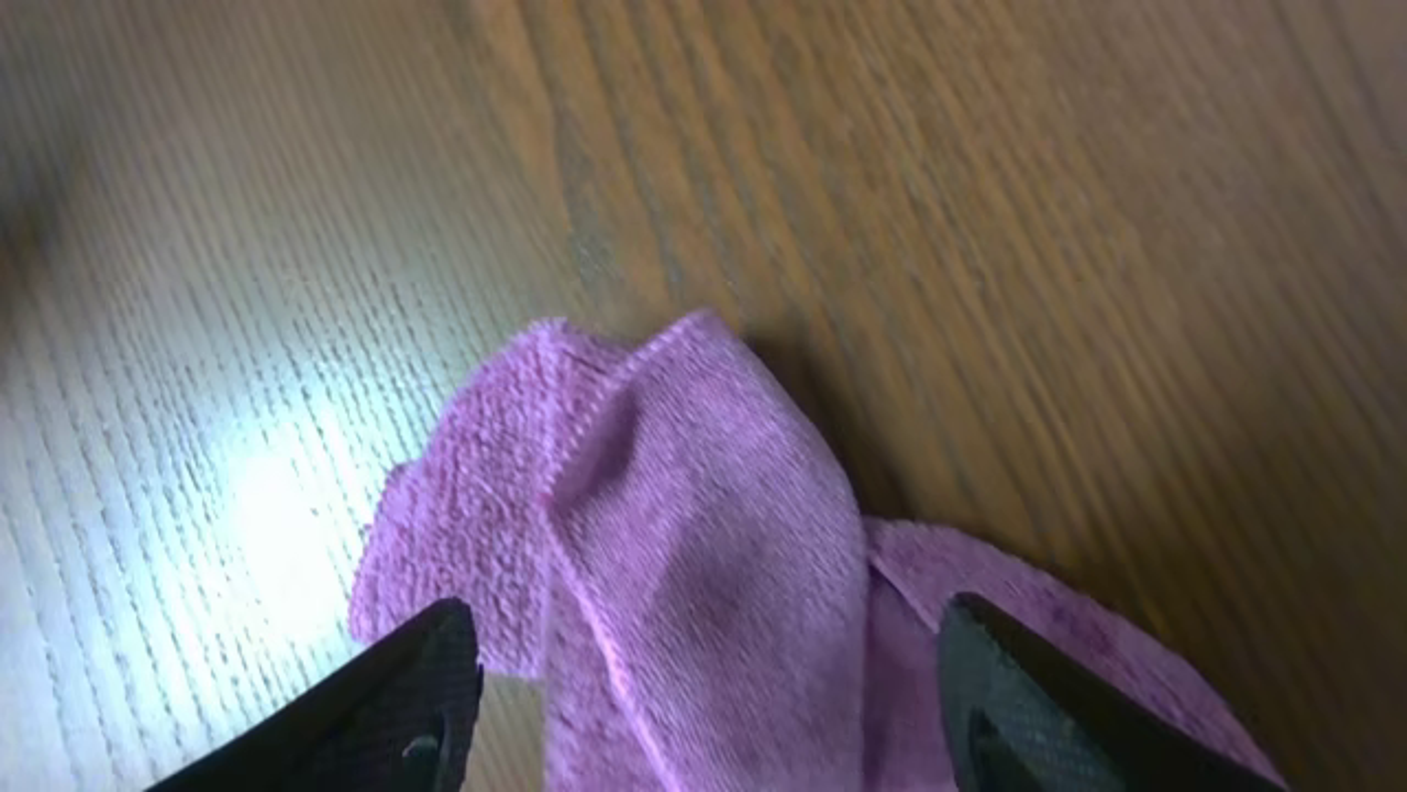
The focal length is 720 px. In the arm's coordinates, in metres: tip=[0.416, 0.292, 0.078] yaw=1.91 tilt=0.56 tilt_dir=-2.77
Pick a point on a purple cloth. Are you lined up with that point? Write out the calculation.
Purple cloth: pixel (623, 502)
Going straight down, the gripper lands at: (701, 605)
Gap right in the image ≈ -0.015 m
Gap up in the image ≈ 0.019 m
Image right, in the arm's axes = (cos(yaw), sin(yaw)) = (cos(1.91), sin(1.91)) = (-0.333, 0.943)
Image up, in the arm's axes = (-sin(yaw), cos(yaw)) = (-0.943, -0.333)
Move = gap right · image right + gap up · image up = -0.015 · (-0.333, 0.943) + 0.019 · (-0.943, -0.333) = (-0.013, -0.020) m
Goal = tip + move = (0.416, 0.292) + (-0.013, -0.020) = (0.403, 0.272) m
Length of the move = √((-0.013)² + (-0.020)²) = 0.024 m
Lined up (within 0.02 m)? 0.024 ≥ 0.02, so no
